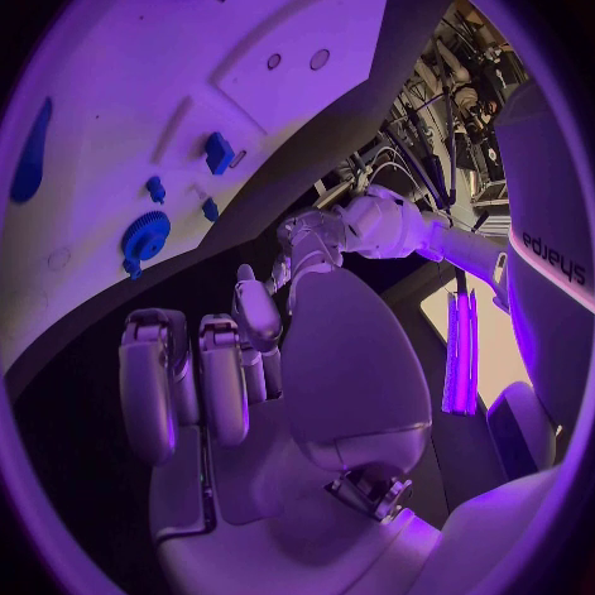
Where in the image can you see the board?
(248, 33)

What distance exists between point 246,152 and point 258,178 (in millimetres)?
108

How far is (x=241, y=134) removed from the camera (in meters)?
0.14

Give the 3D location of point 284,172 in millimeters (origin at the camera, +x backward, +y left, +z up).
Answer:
(-328, 26, 215)

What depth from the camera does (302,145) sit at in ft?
0.87

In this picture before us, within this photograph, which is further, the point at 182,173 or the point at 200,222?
the point at 200,222

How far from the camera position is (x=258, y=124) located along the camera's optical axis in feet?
0.45

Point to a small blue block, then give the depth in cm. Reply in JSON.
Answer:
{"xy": [219, 153], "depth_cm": 11.1}

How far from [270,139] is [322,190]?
5.145 feet

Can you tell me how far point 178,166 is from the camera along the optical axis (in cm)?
10.8

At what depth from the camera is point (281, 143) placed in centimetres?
20.9

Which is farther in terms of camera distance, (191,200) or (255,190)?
(255,190)

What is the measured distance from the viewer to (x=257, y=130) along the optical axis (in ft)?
0.49

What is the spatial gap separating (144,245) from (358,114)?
0.41 meters

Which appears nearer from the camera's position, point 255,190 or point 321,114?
point 321,114

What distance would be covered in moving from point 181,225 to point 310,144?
10.05 inches

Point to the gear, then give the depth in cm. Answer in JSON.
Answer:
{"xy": [144, 235], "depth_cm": 13.1}

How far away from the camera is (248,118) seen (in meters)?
0.12

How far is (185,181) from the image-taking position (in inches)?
5.47

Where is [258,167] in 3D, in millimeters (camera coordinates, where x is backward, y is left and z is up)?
(-231, 60, 162)
